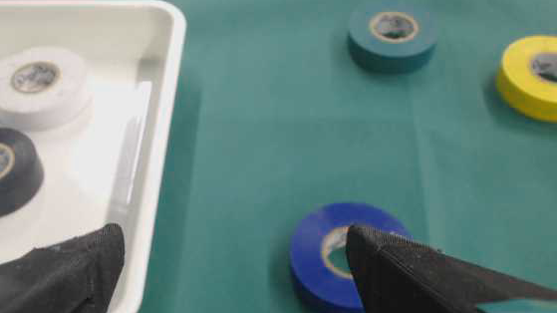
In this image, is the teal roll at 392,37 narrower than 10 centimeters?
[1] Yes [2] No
1
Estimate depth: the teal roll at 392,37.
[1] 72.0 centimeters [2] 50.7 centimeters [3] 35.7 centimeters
2
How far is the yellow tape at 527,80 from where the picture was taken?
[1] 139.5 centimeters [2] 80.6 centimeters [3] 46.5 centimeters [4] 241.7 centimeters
3
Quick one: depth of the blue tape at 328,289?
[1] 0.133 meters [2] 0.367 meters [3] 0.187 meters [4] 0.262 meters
2
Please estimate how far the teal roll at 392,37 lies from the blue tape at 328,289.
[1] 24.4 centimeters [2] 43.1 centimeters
1
